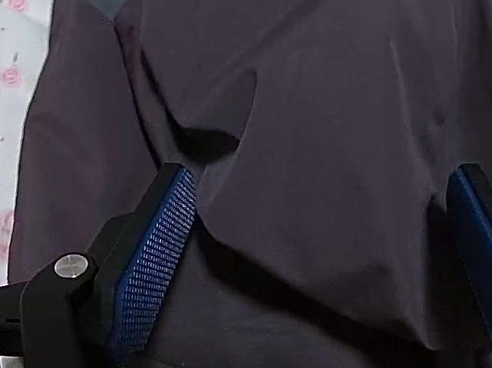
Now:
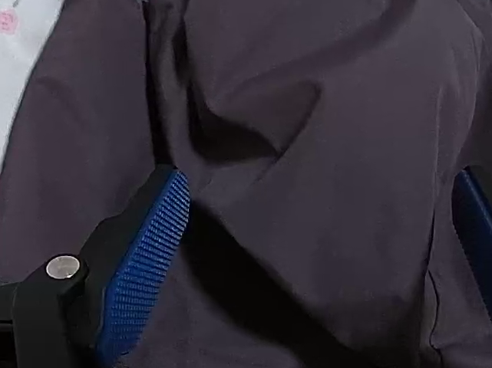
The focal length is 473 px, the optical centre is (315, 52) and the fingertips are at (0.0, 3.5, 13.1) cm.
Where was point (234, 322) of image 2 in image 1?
[252, 300]
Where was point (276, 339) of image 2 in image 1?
[292, 312]
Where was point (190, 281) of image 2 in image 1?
[205, 269]
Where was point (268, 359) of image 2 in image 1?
[291, 329]
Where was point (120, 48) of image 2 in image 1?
[101, 68]
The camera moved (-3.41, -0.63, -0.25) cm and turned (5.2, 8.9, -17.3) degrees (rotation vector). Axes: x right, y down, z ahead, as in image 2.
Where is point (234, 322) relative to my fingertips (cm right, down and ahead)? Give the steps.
In image 1: (252, 300)
Lens distortion: noticeable, but triangulation still works here
Without the rotation = (252, 300) rotated by (-5.2, -8.9, 17.3) degrees = (84, 325)
Disparity in x = 84 − 234 = -150 px
Pixels from centre = 84 − 315 = -231 px
Depth = (focal length × move right − pixels from centre × move ahead) / disparity = (473 × (-3.41) − (-231) × (-0.25)) / (-150) = (-1612.93 − 57.75) / (-150) = -1670.68 / (-150) = 11.1 cm
Right of the camera ≈ -2.2 cm
Down from the camera ≈ 7.3 cm
From the fingertips = (right, down, depth) − fingertips = (-2.2, 7.3, 11.1) − (0.0, 3.5, 13.1) = (-2.2, 3.8, -2.0) cm
Would closing now pinch that exact spot? no
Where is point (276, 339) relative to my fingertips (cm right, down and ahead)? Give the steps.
In image 1: (292, 312)
Lens distortion: noticeable, but triangulation still works here
Without the rotation = (292, 312) rotated by (-5.2, -8.9, 17.3) degrees = (124, 348)
Disparity in x = 124 − 276 = -152 px
Pixels from centre = 124 − 315 = -191 px
Depth = (focal length × move right − pixels from centre × move ahead) / disparity = (473 × (-3.41) − (-191) × (-0.25)) / (-152) = (-1612.93 − 47.75) / (-152) = -1660.68 / (-152) = 10.9 cm
Right of the camera ≈ -1.0 cm
Down from the camera ≈ 7.6 cm
From the fingertips = (right, down, depth) − fingertips = (-1.0, 7.6, 10.9) − (0.0, 3.5, 13.1) = (-1.0, 4.1, -2.2) cm
Would closing now pinch that exact spot? no
